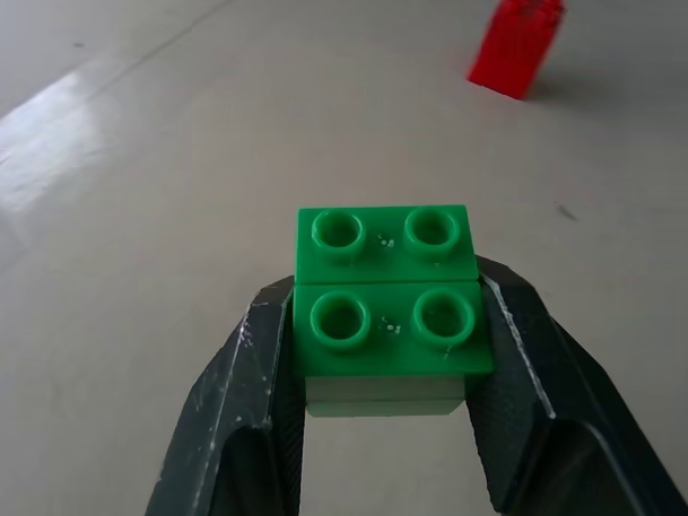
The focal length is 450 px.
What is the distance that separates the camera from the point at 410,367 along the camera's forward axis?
0.072 m

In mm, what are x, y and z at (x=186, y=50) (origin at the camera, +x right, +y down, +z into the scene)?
(-75, -99, 211)

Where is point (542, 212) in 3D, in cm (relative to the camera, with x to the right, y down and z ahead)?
(7.8, -1.8, 17.7)

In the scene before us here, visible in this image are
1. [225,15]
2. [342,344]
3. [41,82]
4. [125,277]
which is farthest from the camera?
[225,15]

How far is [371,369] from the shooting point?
0.072 m

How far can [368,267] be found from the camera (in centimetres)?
8.2

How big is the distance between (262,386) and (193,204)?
4.41 inches

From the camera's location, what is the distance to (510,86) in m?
0.219

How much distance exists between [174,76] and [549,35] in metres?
0.171

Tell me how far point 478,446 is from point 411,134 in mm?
146

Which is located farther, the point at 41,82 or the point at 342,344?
the point at 41,82

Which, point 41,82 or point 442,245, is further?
point 41,82

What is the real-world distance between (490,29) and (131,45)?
169 mm

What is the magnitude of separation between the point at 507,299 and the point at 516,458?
0.079 ft

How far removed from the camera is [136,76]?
0.641ft

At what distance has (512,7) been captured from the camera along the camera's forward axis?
20.4 centimetres

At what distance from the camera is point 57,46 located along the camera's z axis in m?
0.200

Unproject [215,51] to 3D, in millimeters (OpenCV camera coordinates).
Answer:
(-62, -100, 213)

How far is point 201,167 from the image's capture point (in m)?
0.169

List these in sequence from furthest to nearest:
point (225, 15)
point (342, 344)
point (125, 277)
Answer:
point (225, 15)
point (125, 277)
point (342, 344)

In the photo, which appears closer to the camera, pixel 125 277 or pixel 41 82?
pixel 125 277

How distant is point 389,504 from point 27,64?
0.222 meters

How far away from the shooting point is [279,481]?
0.063 m
